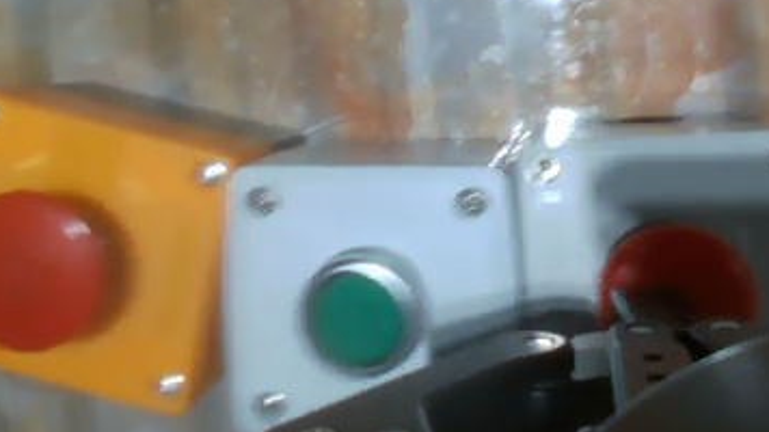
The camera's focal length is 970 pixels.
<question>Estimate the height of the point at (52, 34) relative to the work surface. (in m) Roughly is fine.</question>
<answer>Approximately 0.00 m.</answer>
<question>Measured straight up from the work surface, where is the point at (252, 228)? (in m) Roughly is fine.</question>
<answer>Approximately 0.07 m.</answer>
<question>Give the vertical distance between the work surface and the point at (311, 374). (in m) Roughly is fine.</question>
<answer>Approximately 0.07 m.</answer>
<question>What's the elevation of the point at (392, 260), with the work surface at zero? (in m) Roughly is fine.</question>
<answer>Approximately 0.07 m.</answer>
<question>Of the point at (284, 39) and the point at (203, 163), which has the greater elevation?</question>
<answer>The point at (203, 163).</answer>
